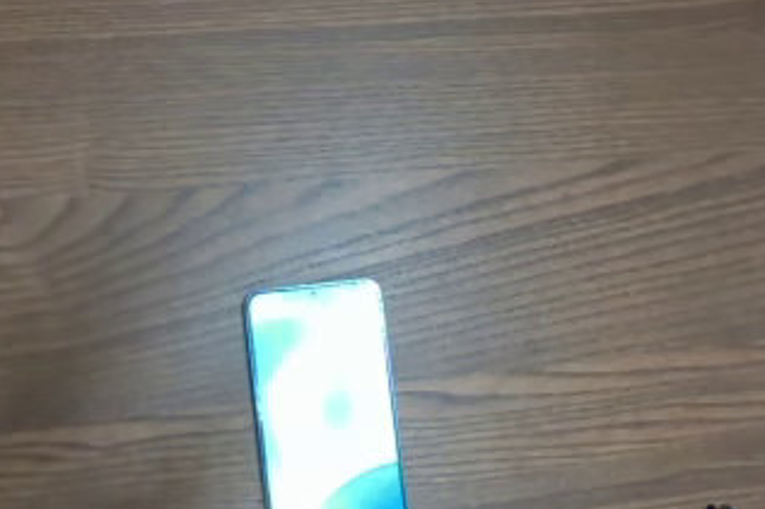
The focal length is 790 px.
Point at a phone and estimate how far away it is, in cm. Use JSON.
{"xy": [324, 392], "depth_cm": 42.8}
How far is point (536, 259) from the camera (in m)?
0.465
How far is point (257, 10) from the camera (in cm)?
45.5
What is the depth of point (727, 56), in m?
0.502
